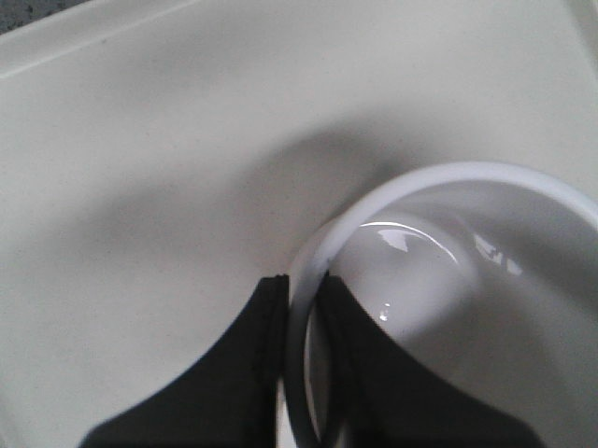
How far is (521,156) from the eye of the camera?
0.200 meters

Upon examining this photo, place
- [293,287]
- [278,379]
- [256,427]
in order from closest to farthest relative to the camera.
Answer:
[256,427] → [278,379] → [293,287]

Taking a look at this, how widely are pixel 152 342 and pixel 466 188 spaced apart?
0.417 feet

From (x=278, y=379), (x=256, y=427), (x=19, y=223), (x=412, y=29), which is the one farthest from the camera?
(x=412, y=29)

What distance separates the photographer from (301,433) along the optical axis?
0.100 metres

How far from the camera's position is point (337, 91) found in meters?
0.190

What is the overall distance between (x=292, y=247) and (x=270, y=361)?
4.06 inches

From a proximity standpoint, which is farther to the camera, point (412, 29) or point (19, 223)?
point (412, 29)

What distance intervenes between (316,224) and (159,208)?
0.062 metres

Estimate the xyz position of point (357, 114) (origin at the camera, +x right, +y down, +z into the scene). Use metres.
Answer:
(0.024, -0.037, 0.191)

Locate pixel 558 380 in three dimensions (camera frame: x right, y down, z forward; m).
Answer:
(0.078, 0.053, 0.139)

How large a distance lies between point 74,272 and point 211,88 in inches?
3.44

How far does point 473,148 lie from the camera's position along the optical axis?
7.77 inches

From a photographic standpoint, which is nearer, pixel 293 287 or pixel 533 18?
pixel 293 287

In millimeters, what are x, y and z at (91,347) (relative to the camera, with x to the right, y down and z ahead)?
(-78, 54, 172)

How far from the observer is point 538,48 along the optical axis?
20.4 centimetres

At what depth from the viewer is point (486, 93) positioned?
19.9 cm

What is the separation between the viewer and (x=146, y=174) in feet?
0.583

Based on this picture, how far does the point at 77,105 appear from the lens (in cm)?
17.5

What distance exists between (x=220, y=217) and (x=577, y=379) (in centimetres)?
13.0

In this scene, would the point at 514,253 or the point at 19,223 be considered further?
the point at 19,223

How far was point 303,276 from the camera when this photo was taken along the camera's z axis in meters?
0.110

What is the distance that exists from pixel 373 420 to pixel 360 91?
15.1cm
